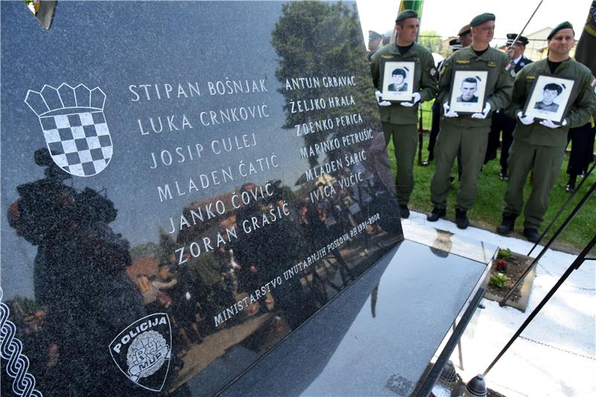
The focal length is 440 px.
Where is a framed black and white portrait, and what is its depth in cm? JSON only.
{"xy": [549, 97], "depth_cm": 348.9}
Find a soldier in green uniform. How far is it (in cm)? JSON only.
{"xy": [468, 125], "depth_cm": 376.8}
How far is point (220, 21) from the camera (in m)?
1.73
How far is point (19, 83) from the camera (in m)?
1.36
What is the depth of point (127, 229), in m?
1.50
